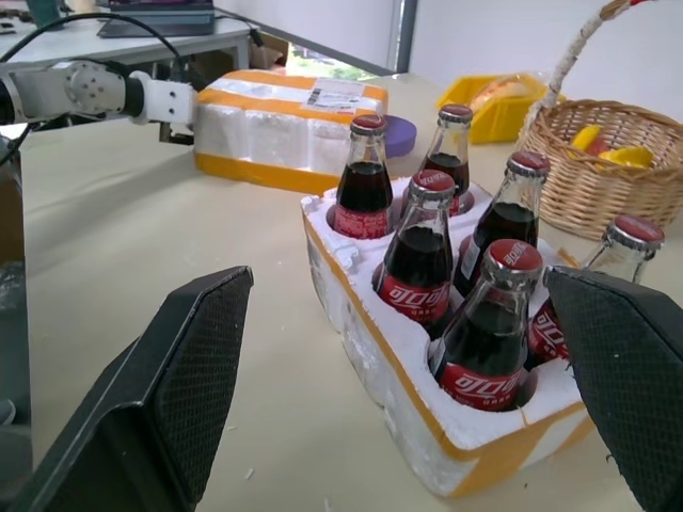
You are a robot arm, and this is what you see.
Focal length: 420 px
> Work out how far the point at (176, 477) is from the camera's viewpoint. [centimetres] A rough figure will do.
6
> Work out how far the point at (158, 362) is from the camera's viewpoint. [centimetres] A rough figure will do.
6
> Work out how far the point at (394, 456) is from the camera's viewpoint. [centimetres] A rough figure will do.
29
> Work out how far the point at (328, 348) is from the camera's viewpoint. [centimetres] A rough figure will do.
37
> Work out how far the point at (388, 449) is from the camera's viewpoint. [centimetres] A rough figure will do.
30
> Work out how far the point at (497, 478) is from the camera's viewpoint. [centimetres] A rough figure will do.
27
